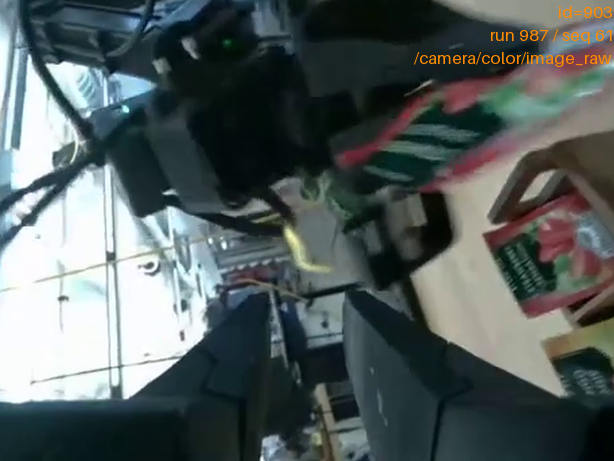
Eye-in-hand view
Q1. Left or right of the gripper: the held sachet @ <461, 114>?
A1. right

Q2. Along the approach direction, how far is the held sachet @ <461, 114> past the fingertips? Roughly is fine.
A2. 42 mm

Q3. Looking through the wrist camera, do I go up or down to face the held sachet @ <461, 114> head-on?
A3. up

